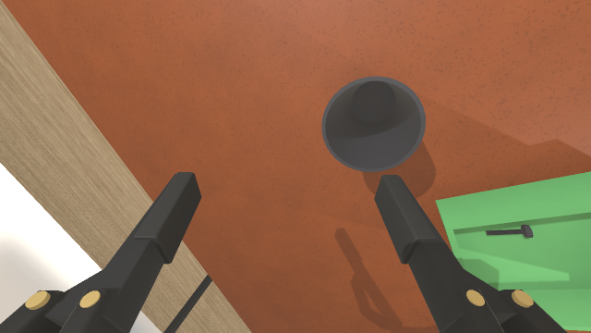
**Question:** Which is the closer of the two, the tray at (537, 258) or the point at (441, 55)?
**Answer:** The point at (441, 55).

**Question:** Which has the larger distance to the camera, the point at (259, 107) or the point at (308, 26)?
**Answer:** The point at (259, 107).

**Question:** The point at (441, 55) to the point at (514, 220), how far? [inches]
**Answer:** Approximately 6.9 in.

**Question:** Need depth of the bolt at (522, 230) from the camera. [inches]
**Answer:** Approximately 10.0 in.

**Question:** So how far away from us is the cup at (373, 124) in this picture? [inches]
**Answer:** Approximately 10.0 in.

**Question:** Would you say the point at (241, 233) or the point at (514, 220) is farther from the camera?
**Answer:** The point at (241, 233).

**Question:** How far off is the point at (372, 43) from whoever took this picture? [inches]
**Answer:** Approximately 9.0 in.

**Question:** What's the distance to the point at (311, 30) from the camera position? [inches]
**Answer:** Approximately 9.5 in.

